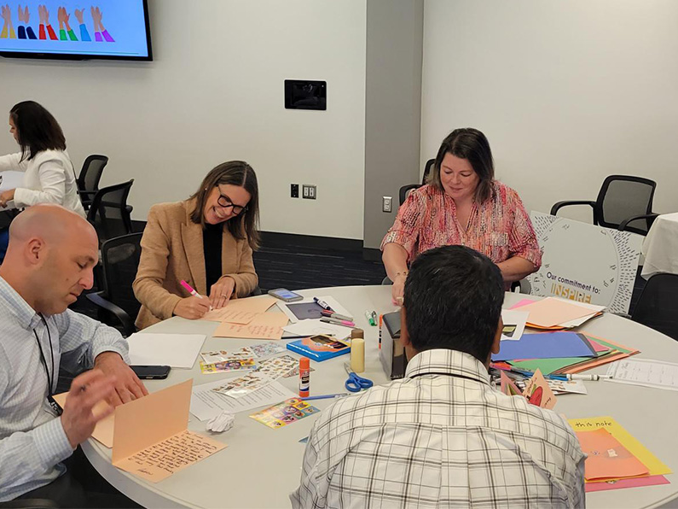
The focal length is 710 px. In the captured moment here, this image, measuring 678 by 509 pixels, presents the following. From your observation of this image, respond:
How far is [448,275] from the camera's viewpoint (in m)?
1.40

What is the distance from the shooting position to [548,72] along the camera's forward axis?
5701 millimetres

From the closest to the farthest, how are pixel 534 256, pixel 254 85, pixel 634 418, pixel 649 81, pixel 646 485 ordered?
pixel 646 485, pixel 634 418, pixel 534 256, pixel 649 81, pixel 254 85

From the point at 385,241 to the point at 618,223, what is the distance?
9.12ft

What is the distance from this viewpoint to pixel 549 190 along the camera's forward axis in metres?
5.90

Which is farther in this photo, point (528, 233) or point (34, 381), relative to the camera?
point (528, 233)

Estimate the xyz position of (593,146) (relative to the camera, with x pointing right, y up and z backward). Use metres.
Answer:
(2.03, 0.86, -5.69)

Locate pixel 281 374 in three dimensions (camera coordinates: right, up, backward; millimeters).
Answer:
(-175, -367, -2176)

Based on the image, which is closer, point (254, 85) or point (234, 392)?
point (234, 392)

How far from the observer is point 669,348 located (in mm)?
2418

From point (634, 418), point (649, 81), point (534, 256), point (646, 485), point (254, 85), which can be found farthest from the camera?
point (254, 85)

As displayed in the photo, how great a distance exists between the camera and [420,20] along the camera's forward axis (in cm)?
590

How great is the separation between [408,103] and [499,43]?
87cm

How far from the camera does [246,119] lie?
6.67 metres

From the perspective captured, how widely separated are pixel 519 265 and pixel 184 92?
181 inches

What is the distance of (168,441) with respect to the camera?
177cm

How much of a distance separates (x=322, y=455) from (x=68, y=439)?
722 mm

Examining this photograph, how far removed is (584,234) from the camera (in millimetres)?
3330

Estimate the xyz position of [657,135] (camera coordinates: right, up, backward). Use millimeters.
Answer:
(2442, 913, -5478)

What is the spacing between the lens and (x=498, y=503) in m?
1.16

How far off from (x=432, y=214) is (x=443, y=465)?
217 centimetres

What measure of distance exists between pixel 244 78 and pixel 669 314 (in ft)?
15.5

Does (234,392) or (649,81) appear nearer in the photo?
(234,392)
